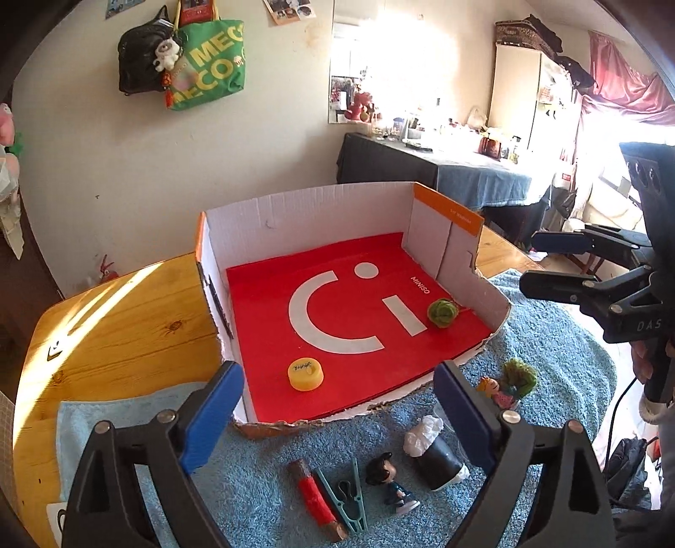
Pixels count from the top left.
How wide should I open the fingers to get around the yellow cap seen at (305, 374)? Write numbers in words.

Twenty-nine millimetres.

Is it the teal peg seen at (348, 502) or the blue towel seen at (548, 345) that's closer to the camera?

The teal peg.

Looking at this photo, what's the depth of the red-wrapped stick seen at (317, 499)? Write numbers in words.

One hundred thirty-seven millimetres.

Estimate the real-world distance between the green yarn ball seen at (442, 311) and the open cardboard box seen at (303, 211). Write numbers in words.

One hundred ninety-five millimetres.

